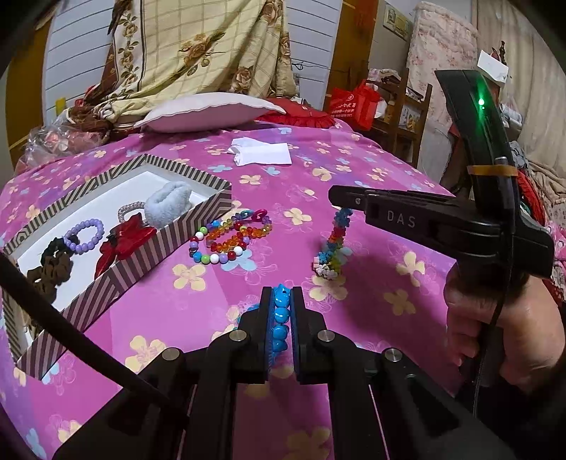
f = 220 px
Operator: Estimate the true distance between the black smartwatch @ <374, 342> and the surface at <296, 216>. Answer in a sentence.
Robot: I'd need a view that shows the black smartwatch, and this one doesn't.
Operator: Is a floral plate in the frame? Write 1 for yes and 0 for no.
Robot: 0
Operator: Where in the image do you see a striped box, and how far from the camera (in mm)?
Robot: <198, 219>, 234 mm
Operator: How far into the scene is the red bag @ <355, 102>, counting from the camera? Answer in a sentence.
Robot: It's about 1107 mm away.
